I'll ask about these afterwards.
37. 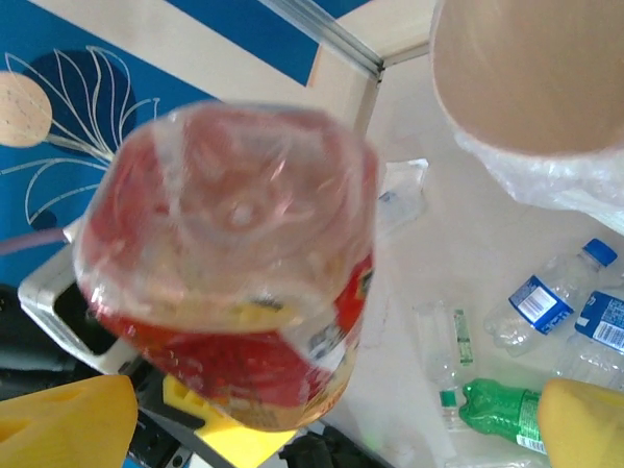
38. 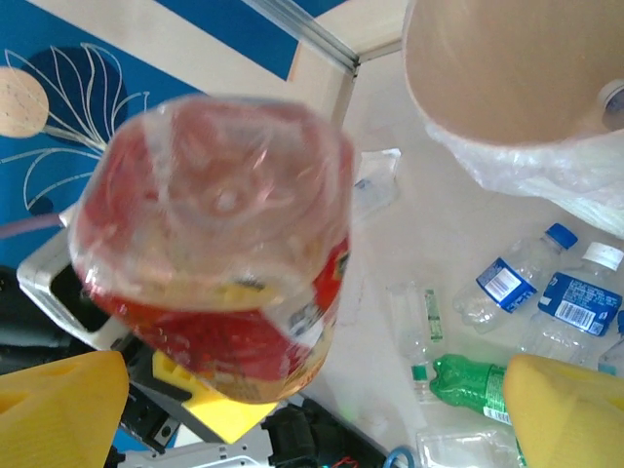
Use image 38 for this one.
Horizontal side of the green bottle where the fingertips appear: left
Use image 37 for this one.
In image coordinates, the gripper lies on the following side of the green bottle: left.
